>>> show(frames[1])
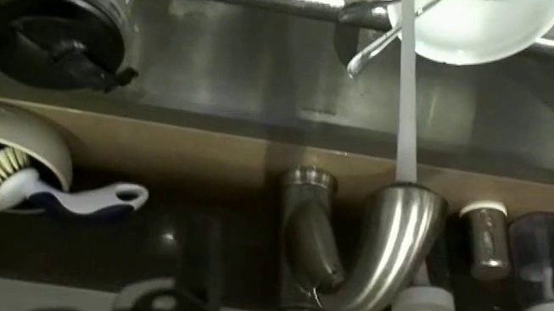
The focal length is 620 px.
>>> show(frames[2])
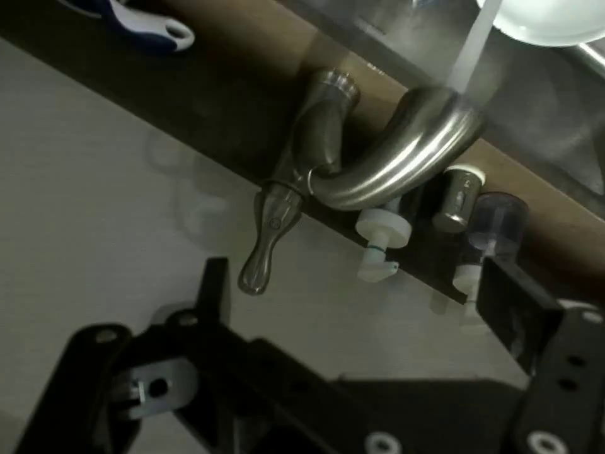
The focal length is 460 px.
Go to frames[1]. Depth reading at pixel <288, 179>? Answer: 627 mm
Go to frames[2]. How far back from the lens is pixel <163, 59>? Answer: 542 mm
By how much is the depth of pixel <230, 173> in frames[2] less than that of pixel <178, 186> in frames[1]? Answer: 122 mm
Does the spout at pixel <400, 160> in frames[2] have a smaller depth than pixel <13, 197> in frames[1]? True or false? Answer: True
